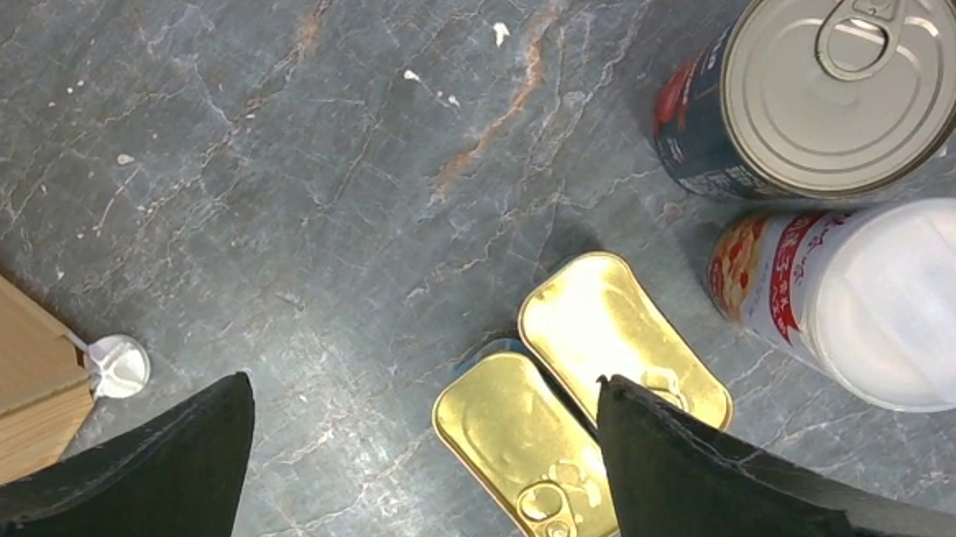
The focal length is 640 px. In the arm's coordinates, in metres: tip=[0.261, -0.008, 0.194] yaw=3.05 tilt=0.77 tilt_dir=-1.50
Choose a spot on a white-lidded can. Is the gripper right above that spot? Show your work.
White-lidded can: pixel (848, 289)
Spot straight below the gripper: (478, 311)
Error right in the picture ≈ 0.121 m
Error up in the picture ≈ 0.022 m
Picture right, in the arm's axes = (cos(yaw), sin(yaw)) = (cos(3.05), sin(3.05)) = (-0.996, 0.091)
Picture up, in the arm's axes = (-sin(yaw), cos(yaw)) = (-0.091, -0.996)
Move = error right · picture right + error up · picture up = 0.121 · (-0.996, 0.091) + 0.022 · (-0.091, -0.996) = (-0.123, -0.011) m
Goal = tip + move = (0.261, -0.008) + (-0.123, -0.011) = (0.138, -0.019) m
Length of the move = √((-0.123)² + (-0.011)²) = 0.123 m
Lined up (within 0.02 m)? 0.123 ≥ 0.02, so no
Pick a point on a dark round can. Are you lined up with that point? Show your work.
Dark round can: pixel (822, 97)
Spot straight below the gripper: (478, 311)
Error right in the picture ≈ 0.116 m
Error up in the picture ≈ 0.082 m
Picture right, in the arm's axes = (cos(yaw), sin(yaw)) = (cos(3.05), sin(3.05)) = (-0.996, 0.091)
Picture up, in the arm's axes = (-sin(yaw), cos(yaw)) = (-0.091, -0.996)
Move = error right · picture right + error up · picture up = 0.116 · (-0.996, 0.091) + 0.082 · (-0.091, -0.996) = (-0.123, -0.071) m
Goal = tip + move = (0.261, -0.008) + (-0.123, -0.071) = (0.138, -0.079) m
Length of the move = √((-0.123)² + (-0.071)²) = 0.142 m
Lined up (within 0.02 m)? 0.142 ≥ 0.02, so no
